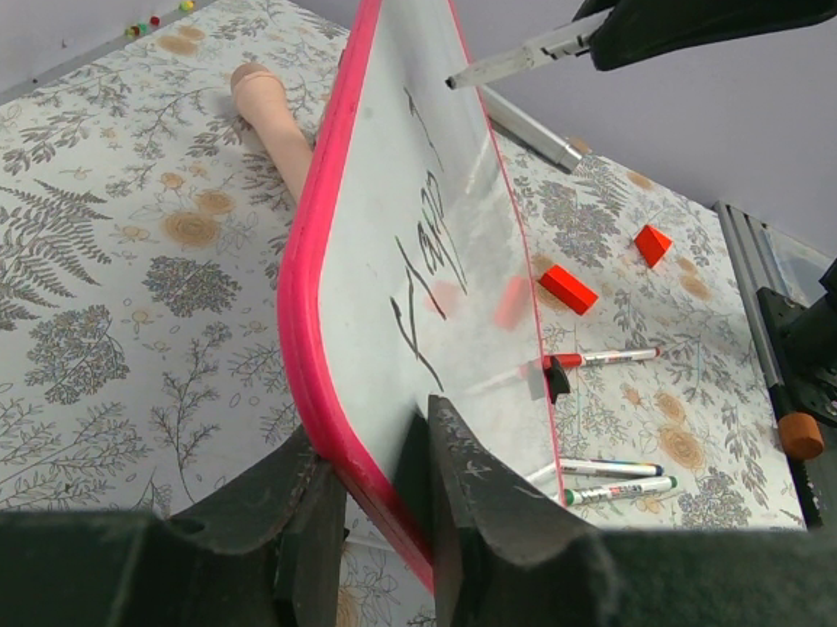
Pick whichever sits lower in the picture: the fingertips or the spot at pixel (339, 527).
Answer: the spot at pixel (339, 527)
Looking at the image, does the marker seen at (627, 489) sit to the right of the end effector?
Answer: yep
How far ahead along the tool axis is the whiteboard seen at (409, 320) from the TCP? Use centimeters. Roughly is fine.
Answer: 2cm
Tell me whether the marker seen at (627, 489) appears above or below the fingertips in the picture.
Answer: below
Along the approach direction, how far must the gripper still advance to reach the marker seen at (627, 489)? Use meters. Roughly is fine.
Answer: 0.11m
